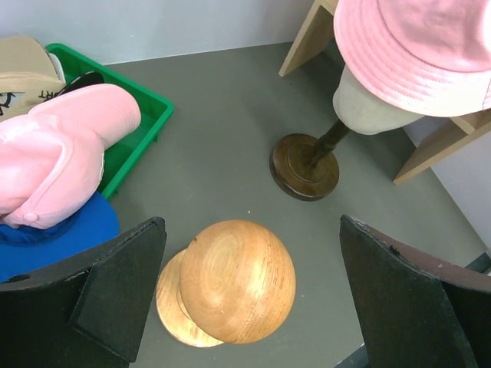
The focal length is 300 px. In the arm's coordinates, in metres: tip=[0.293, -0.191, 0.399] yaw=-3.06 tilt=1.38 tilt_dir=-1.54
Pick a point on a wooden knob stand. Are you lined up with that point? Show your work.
Wooden knob stand: pixel (234, 280)
Spot straight below the gripper: (205, 280)
Offset right in the image ≈ 0.026 m
Offset up in the image ≈ 0.001 m
Image right, in the arm's axes = (cos(yaw), sin(yaw)) = (cos(-3.06), sin(-3.06)) = (-0.997, -0.082)
Image up, in the arm's axes = (-sin(yaw), cos(yaw)) = (0.082, -0.997)
Move = offset right × image right + offset up × image up = 0.026 × (-0.997, -0.082) + 0.001 × (0.082, -0.997) = (-0.026, -0.003) m
New position = tip + move = (0.293, -0.191) + (-0.026, -0.003) = (0.267, -0.194) m
Length of the move = √((-0.026)² + (-0.003)²) = 0.026 m
Lined up (within 0.02 m)? 0.026 ≥ 0.02, so no
